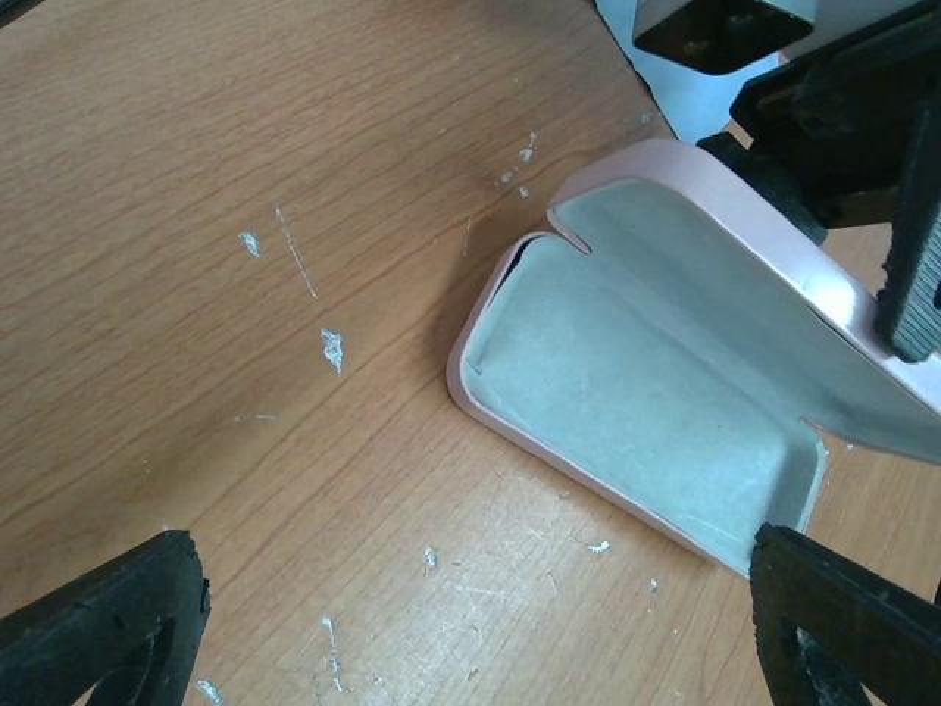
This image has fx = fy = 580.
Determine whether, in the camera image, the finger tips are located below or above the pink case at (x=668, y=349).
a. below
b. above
a
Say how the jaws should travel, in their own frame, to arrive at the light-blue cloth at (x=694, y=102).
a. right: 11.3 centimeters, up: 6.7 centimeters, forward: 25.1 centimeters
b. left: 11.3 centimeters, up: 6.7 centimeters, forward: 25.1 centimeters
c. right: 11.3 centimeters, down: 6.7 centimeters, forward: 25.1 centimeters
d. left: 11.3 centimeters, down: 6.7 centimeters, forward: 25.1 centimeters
a
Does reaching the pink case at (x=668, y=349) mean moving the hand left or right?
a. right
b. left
a
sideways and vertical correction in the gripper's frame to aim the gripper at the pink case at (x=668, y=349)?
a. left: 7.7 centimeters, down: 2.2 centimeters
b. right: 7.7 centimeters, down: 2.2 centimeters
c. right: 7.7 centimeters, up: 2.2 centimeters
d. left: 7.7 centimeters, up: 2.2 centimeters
b
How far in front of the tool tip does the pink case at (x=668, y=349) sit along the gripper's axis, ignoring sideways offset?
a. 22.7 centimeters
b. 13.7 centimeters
b
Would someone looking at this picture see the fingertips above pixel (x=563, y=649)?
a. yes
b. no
a
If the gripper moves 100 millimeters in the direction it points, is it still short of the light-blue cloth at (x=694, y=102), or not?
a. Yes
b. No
a
